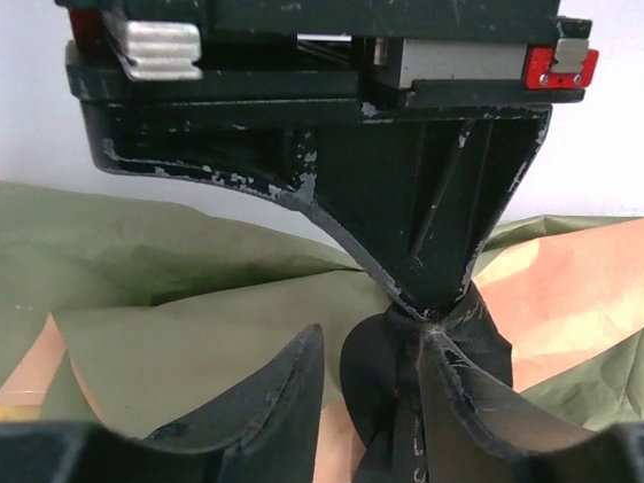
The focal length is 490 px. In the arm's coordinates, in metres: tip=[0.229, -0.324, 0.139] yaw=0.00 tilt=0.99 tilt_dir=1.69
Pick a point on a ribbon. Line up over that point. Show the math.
Ribbon: pixel (392, 458)
Spot straight below the gripper: (384, 334)
Gap right in the image ≈ 0.000 m
Gap up in the image ≈ -0.049 m
Image right, in the arm's axes = (cos(yaw), sin(yaw)) = (cos(0.00), sin(0.00)) = (1.000, 0.000)
Image up, in the arm's axes = (-sin(yaw), cos(yaw)) = (0.000, 1.000)
Move = gap right × image right + gap up × image up = 0.000 × (1.000, 0.000) + (-0.049) × (0.000, 1.000) = (0.000, -0.049) m
Target = tip + move = (0.229, -0.324) + (0.000, -0.049) = (0.229, -0.373) m
Distance to move = √(0.000² + (-0.049)²) = 0.049 m
Already lined up (within 0.02 m)? 0.049 ≥ 0.02, so no
